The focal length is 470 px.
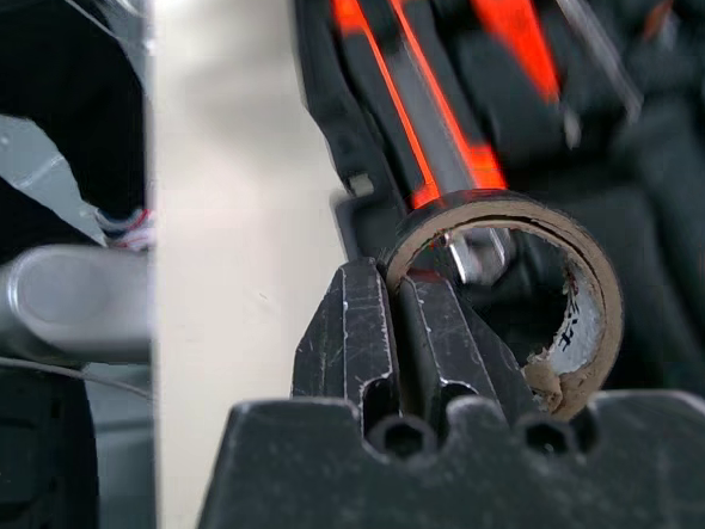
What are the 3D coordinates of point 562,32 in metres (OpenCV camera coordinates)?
(0.070, -0.077, 0.156)

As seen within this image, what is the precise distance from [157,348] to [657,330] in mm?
150

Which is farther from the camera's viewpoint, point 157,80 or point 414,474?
point 157,80

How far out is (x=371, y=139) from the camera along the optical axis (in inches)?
6.03

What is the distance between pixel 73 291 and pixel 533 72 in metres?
0.335

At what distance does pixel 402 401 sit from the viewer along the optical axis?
0.227ft

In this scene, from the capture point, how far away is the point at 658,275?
0.117 m

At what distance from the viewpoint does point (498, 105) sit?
15.1 cm

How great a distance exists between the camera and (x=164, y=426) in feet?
0.492

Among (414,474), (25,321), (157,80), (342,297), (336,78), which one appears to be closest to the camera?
(414,474)

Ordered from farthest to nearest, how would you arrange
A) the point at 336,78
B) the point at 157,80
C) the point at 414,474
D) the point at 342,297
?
the point at 157,80
the point at 336,78
the point at 342,297
the point at 414,474

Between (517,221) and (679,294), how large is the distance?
61 mm

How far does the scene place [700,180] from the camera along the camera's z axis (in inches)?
4.94

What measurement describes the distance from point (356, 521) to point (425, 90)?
0.151 m

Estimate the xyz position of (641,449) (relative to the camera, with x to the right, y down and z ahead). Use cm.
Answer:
(2.9, 1.9, 4.7)

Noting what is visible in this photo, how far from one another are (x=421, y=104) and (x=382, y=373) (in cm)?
12.3

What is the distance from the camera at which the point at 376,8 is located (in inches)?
7.17

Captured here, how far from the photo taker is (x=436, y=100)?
159 mm

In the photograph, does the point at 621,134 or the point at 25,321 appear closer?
the point at 621,134

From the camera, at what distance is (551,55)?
0.153m

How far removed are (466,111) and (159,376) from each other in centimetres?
13.5

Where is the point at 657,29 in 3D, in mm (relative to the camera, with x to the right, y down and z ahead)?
(97, -75, 148)

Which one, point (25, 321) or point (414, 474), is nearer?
point (414, 474)
